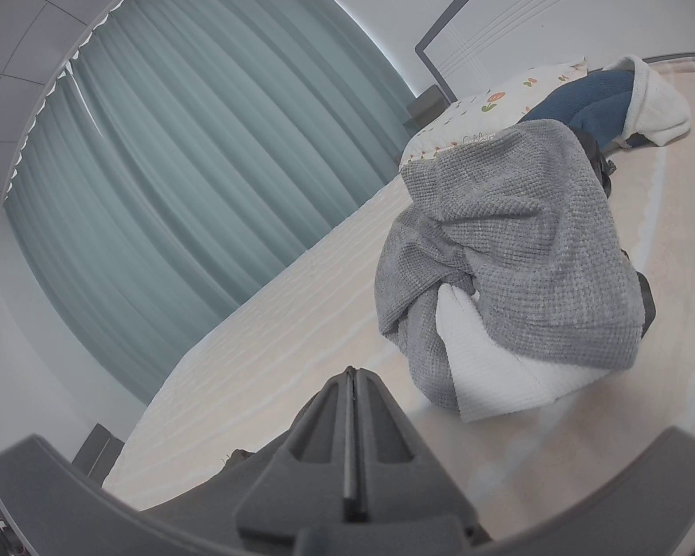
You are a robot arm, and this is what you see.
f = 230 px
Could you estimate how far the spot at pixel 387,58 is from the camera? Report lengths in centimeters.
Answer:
100.5 centimeters
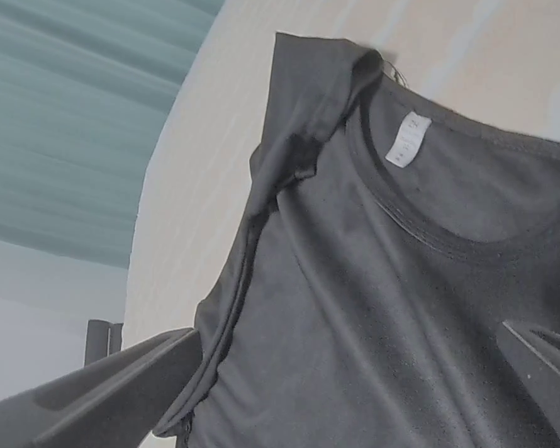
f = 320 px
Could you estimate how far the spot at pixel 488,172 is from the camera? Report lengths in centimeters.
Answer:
12.5 centimeters
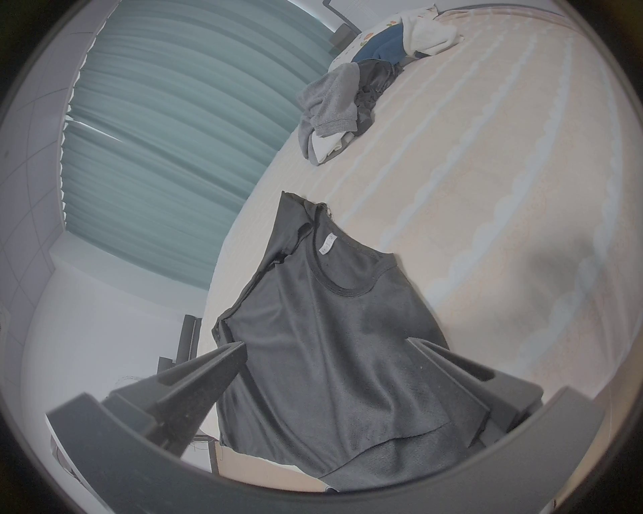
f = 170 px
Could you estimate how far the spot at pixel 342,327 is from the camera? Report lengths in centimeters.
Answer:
16.6 centimeters
